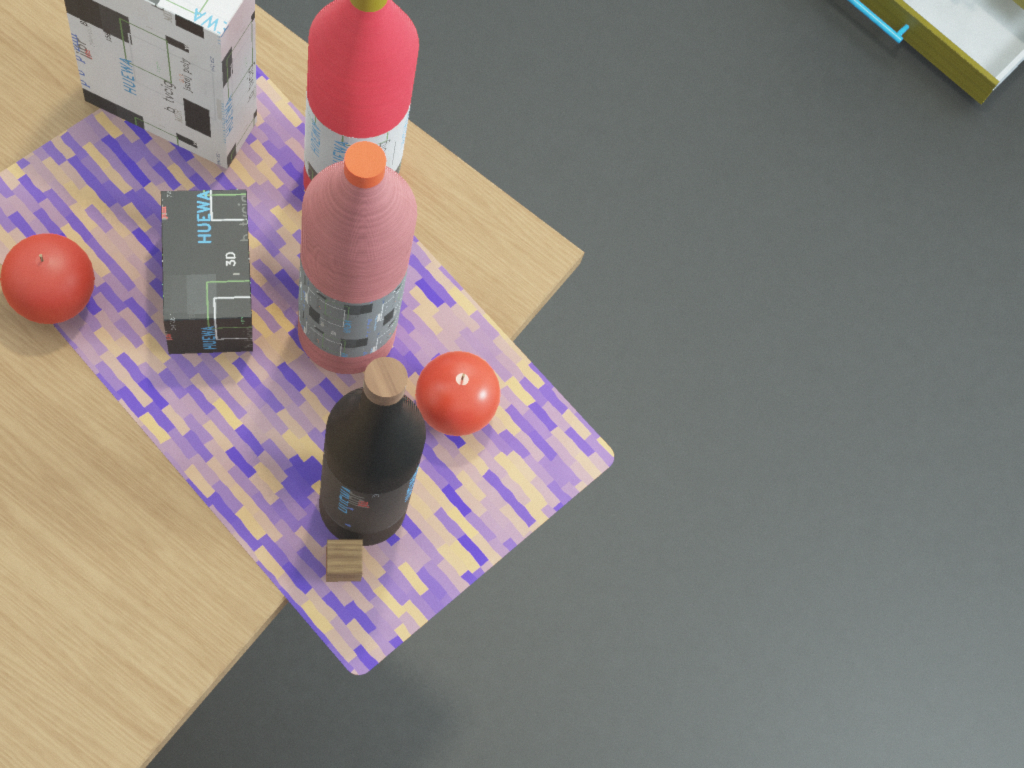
1. How much more remote from the camera is the box seen at 206,271 than the bottle seen at 371,456?
It's 0.6 ft farther away.
2. How much more remote from the camera is the surface at 947,450 than the block seen at 344,560?
It's 3.5 ft farther away.
3. How much more remote from the camera is the surface at 319,416 than the surface at 421,424?
It's 0.6 ft farther away.
4. Which object has the greater depth, the surface at 456,109 or the surface at 335,495?
Probably the surface at 456,109.
5. How much distance separates the camera from the surface at 84,11?
Looks like 4.4 ft.
